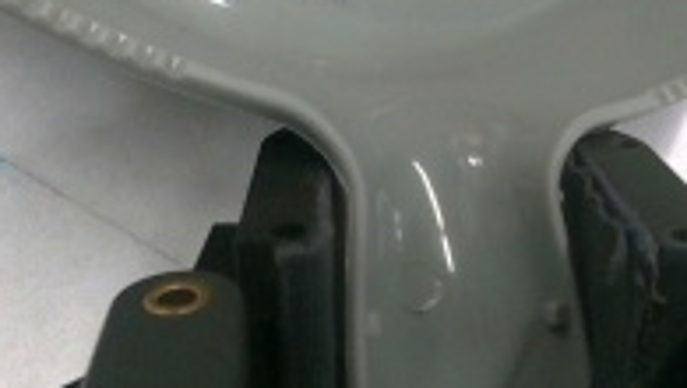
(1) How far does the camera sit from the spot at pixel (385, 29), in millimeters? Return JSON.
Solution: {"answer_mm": 125}
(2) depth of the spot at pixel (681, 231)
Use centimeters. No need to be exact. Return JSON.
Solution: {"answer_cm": 8}
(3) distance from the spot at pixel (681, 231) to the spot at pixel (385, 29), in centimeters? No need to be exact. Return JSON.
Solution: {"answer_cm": 6}
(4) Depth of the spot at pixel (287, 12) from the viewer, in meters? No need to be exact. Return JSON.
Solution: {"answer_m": 0.12}
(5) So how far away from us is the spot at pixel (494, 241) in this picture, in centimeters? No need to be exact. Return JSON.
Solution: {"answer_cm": 9}
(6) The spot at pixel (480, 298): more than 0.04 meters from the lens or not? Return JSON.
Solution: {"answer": true}
